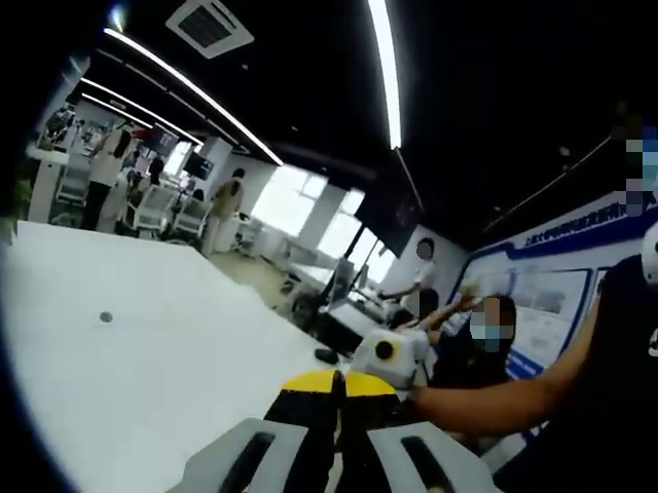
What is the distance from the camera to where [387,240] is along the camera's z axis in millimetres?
1052

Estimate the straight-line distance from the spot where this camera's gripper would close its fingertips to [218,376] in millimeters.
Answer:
427

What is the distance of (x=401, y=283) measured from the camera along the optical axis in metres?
4.209

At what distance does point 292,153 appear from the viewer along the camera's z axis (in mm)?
4297

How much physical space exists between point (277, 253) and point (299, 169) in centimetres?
213.0

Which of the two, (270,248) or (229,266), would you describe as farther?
(270,248)

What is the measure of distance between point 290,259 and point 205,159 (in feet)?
8.868

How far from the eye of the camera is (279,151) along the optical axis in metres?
4.366

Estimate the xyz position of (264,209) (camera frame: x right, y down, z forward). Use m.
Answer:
(-1.827, -1.412, 4.926)

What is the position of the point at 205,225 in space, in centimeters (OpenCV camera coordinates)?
(-218.2, -67.7, 298.6)

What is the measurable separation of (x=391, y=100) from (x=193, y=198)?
259.9cm

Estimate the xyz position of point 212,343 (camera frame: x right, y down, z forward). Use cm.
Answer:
(-34.2, 20.4, 48.5)

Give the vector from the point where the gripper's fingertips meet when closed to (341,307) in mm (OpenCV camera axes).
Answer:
(11, 156, 980)

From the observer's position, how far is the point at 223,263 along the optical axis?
127.18 inches

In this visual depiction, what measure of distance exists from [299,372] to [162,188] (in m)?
2.452

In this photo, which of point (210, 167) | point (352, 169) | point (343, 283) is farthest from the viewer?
point (352, 169)

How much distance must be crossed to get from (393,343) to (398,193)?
33.45 inches

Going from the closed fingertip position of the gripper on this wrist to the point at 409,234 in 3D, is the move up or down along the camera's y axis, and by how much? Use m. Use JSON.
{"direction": "up", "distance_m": 0.246}

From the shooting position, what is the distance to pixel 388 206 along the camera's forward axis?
0.915 metres

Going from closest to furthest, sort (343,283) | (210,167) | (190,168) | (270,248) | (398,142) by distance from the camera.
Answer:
1. (343,283)
2. (398,142)
3. (190,168)
4. (210,167)
5. (270,248)

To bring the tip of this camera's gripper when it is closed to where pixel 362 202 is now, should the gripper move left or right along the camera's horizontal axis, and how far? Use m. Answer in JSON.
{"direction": "right", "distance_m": 0.084}

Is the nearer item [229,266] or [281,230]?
[229,266]

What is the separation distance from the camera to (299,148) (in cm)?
407.4

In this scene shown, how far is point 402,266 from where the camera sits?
4.248 metres

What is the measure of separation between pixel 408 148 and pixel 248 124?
10.575ft

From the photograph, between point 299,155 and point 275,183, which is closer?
point 299,155

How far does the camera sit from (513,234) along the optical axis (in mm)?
2248
